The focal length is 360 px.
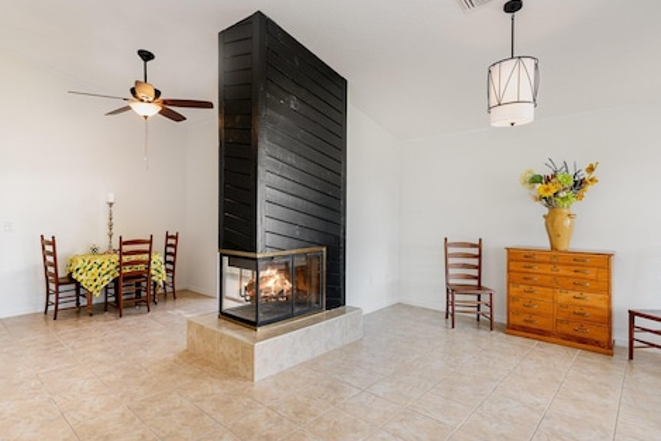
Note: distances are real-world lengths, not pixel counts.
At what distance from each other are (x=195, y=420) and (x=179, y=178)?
4.68m

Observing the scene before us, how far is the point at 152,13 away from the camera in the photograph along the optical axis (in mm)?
3070

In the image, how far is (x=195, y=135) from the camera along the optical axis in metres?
6.00

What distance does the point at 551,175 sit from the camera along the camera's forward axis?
4287mm

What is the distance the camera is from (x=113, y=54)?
395 centimetres

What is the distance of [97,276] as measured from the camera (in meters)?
4.31

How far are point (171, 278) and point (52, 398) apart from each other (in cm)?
335

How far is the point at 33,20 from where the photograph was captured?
3388 millimetres

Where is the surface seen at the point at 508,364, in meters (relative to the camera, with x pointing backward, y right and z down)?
(-3.53, 1.56, 1.29)

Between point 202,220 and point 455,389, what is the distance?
14.7 ft

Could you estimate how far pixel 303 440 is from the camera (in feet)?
7.04

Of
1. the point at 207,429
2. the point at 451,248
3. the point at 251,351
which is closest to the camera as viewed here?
the point at 207,429

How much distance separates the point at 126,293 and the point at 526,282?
17.3ft

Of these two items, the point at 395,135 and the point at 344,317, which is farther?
the point at 395,135

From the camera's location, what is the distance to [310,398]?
265 cm

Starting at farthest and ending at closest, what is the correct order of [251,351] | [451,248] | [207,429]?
[451,248], [251,351], [207,429]

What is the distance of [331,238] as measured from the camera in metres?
4.02

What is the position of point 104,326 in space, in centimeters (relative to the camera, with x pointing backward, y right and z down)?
(-400, -267, 125)

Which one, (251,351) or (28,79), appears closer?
(251,351)

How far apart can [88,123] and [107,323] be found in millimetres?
2917

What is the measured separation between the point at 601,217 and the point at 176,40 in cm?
492

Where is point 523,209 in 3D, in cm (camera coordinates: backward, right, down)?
(-478, 232, -14)

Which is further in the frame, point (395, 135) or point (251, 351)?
point (395, 135)
